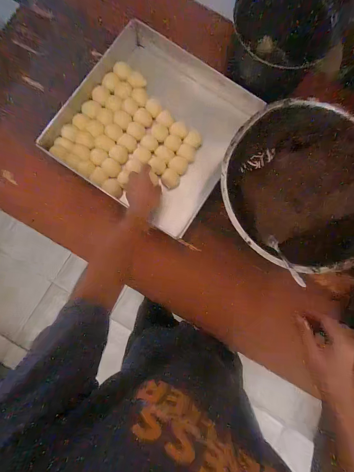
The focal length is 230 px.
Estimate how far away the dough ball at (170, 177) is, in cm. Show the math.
Opposite edges: (162, 173), (178, 185)
Actual span ≈ 5.2 cm
Apparent span = √((178 − 162)² + (185 − 173)²) = 20 px
Depth = focal length × actual span / apparent span = 230 × 5.2 / 20 = 59.8 cm
